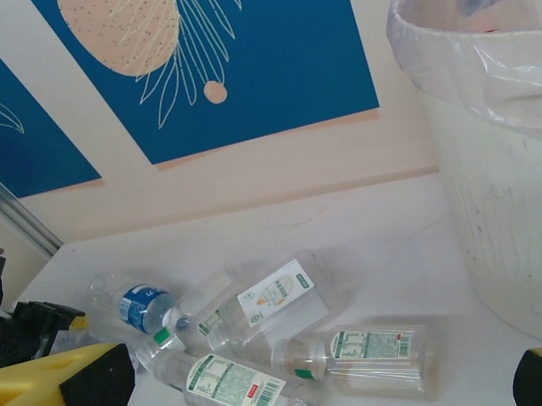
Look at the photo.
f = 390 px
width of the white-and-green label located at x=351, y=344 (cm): 2.5
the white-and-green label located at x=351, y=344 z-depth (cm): 37.1
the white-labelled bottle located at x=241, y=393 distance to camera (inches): 14.4
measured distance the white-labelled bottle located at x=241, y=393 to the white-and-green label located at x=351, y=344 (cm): 11.4
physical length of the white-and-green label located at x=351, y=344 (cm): 7.5
